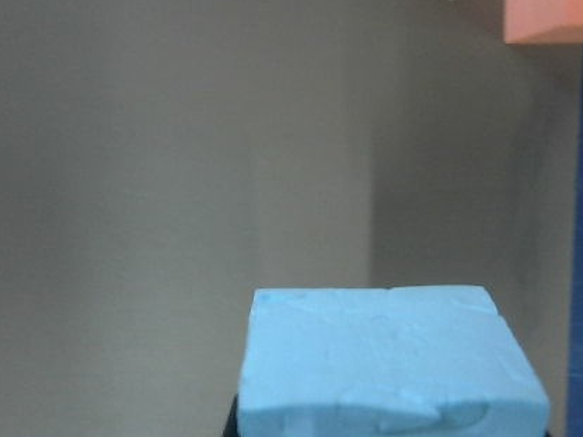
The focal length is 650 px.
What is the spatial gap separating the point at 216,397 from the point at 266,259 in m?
0.058

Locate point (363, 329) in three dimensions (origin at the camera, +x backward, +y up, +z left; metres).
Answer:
(-0.164, -0.028, -0.018)

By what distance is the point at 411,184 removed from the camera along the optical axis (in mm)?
240

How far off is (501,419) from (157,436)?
0.167 metres

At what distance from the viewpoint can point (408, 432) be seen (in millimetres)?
136

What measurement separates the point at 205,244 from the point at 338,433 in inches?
4.92

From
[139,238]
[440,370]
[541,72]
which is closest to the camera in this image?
[440,370]

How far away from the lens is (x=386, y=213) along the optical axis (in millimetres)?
242

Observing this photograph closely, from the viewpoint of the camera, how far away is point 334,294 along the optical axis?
0.601 feet

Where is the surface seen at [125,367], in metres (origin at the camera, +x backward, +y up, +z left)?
(-0.259, -0.058, 0.064)

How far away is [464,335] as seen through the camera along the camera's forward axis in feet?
0.522

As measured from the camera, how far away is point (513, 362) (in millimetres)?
145

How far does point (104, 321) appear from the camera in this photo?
25.7 centimetres

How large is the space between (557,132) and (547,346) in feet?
0.269

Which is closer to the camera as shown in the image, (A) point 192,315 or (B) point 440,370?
(B) point 440,370

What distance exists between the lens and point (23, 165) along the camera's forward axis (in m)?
0.248

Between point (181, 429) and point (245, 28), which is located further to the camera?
point (181, 429)

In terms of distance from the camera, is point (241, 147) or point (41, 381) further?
point (41, 381)

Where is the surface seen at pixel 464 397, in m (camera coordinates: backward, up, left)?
(-0.135, -0.037, -0.036)

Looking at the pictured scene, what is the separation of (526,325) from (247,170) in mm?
121

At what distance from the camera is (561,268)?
24.1 centimetres

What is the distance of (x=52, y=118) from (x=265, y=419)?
158 millimetres

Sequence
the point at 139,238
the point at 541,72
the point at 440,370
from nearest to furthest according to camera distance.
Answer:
1. the point at 440,370
2. the point at 541,72
3. the point at 139,238
